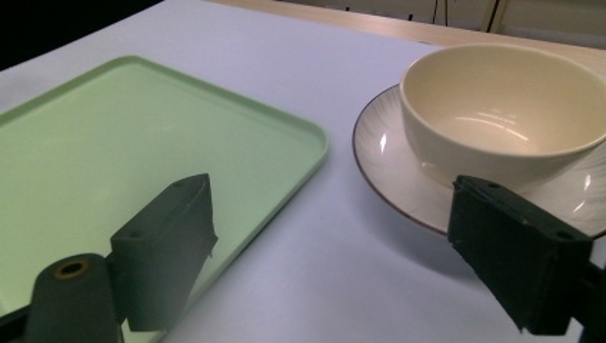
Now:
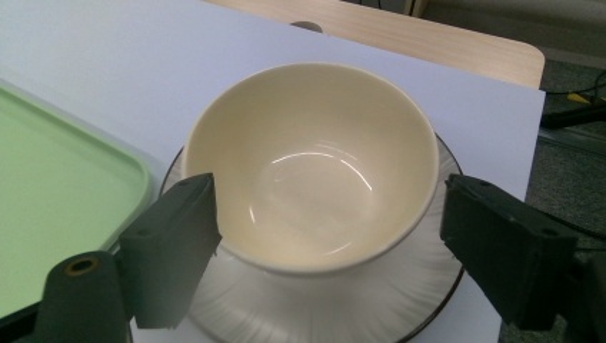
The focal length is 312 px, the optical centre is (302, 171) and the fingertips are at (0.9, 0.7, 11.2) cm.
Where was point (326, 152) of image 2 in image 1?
[482, 118]
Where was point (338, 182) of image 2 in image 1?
[494, 140]
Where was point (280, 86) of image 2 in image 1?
[452, 62]
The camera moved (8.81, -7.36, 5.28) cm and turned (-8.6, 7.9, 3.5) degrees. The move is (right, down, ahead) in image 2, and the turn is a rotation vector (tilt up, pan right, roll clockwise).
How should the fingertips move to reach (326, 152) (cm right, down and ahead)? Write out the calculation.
Match in image 1: (482, 118)
Lens distortion: small
Without the rotation = (482, 118) rotated by (8.6, -7.9, -3.5) degrees = (429, 64)
Shift in x = 429 - 326 = 103 px
Pixels from centre = 429 - 302 = 127 px
Depth = (focal length * move right - pixels from centre * move ahead) / shift = (312 * 8.81 - 127 * 5.28) / 103 = (2748.72 - 670.56) / 103 = 2078.16 / 103 = 20.2 cm
Right of the camera = (x - centre x) * depth / focal length = (326 - 302) * 20.2 / 312 = 1.6 cm
Down from the camera = (y - centre y) * depth / focal length = (152 - 171) * 20.2 / 312 = -1.2 cm
From the fingertips = (right, down, depth) - fingertips = (1.6, -1.2, 20.2) - (0.9, 0.7, 11.2) = (0.7, -1.9, 9.0) cm
Would closing now pinch that exact spot? no
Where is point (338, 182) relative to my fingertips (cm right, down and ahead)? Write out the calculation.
Match in image 1: (494, 140)
Lens distortion: small
Without the rotation = (494, 140) rotated by (8.6, -7.9, -3.5) degrees = (440, 86)
Shift in x = 440 - 338 = 102 px
Pixels from centre = 440 - 302 = 138 px
Depth = (focal length * move right - pixels from centre * move ahead) / shift = (312 * 8.81 - 138 * 5.28) / 102 = (2748.72 - 728.64) / 102 = 2020.08 / 102 = 19.8 cm
Right of the camera = (x - centre x) * depth / focal length = (338 - 302) * 19.8 / 312 = 2.3 cm
Down from the camera = (y - centre y) * depth / focal length = (182 - 171) * 19.8 / 312 = 0.7 cm
From the fingertips = (right, down, depth) - fingertips = (2.3, 0.7, 19.8) - (0.9, 0.7, 11.2) = (1.4, 0.0, 8.6) cm
Would closing now pinch that exact spot? no
